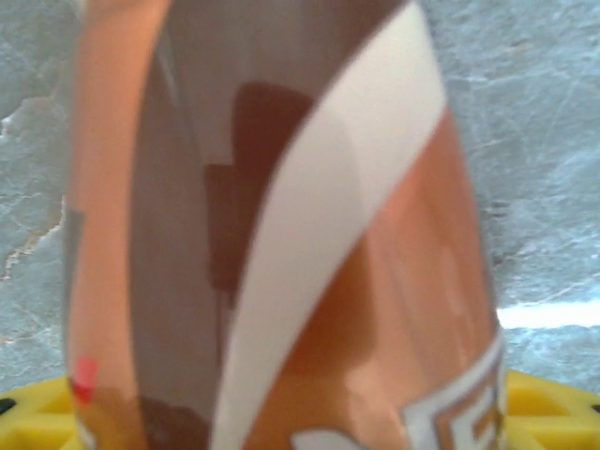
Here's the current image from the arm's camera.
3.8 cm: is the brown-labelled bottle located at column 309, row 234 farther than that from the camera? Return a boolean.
True
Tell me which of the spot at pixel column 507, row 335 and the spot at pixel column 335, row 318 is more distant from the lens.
The spot at pixel column 507, row 335
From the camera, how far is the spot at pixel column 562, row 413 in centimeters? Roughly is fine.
6 cm
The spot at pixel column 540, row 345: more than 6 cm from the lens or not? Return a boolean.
True
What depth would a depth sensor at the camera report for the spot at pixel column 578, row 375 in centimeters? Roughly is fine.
9 cm
